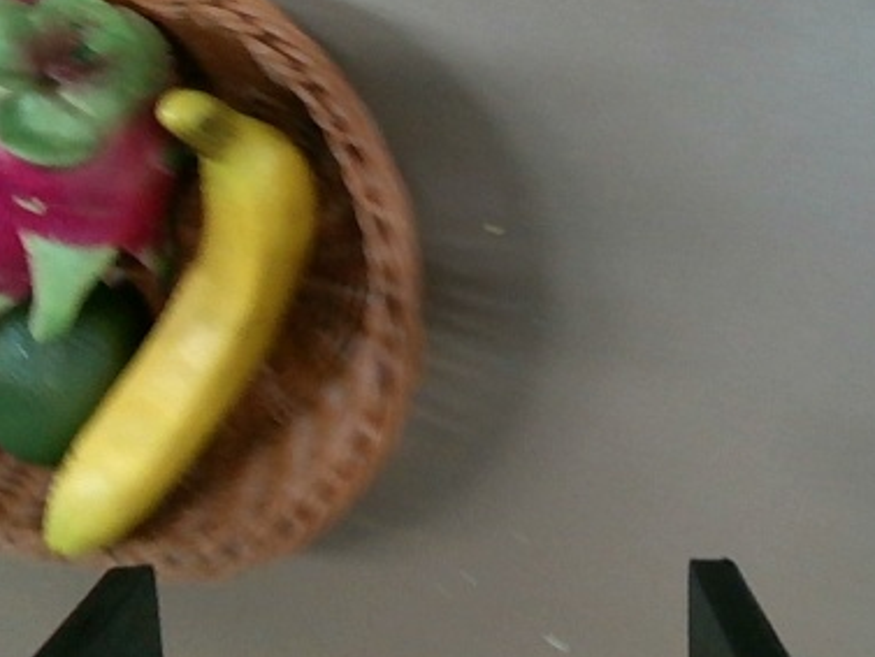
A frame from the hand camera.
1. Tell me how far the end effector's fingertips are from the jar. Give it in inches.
can't see any jar
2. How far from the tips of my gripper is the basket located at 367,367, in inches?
around 6.0 inches
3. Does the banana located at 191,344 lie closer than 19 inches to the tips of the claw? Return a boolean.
true
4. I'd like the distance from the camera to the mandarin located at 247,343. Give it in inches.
not in view
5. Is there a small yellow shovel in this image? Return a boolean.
false
